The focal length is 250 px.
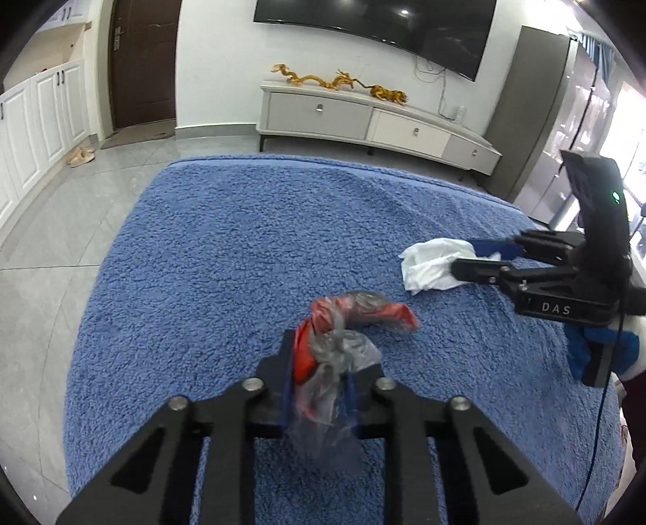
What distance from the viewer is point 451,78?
3.920 ft

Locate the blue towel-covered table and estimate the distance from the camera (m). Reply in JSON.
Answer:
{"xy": [242, 251], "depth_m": 0.173}

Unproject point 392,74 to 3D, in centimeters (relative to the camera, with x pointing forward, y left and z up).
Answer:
(119.7, -48.4, 130.9)

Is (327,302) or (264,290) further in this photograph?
(264,290)

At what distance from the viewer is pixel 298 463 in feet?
0.310

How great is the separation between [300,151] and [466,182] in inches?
53.61

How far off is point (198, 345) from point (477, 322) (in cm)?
20.1

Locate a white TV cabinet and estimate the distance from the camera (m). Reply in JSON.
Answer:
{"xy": [363, 118], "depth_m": 1.221}

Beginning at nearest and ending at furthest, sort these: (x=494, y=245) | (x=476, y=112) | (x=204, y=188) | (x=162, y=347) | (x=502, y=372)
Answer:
(x=162, y=347) → (x=502, y=372) → (x=494, y=245) → (x=204, y=188) → (x=476, y=112)

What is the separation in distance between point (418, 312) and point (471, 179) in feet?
7.194

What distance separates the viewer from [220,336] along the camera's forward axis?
0.130 metres

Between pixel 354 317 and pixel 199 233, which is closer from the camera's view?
pixel 354 317

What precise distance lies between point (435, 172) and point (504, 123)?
849 mm

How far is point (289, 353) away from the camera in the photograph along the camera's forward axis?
9.9cm

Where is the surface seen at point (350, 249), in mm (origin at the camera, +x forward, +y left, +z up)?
(193, -25, 18)

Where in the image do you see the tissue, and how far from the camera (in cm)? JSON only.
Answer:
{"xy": [431, 267], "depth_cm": 17.4}

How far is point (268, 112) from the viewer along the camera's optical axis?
111.0 cm

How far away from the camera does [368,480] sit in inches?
3.63

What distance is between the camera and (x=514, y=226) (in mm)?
306

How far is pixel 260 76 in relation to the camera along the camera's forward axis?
113.0 centimetres
